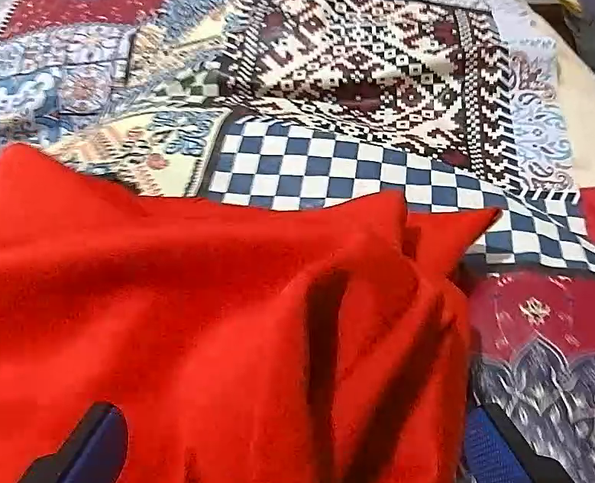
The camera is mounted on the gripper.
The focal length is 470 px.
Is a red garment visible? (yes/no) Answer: yes
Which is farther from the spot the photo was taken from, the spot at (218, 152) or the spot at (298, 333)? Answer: the spot at (218, 152)
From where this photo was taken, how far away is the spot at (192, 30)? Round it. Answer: 43 centimeters
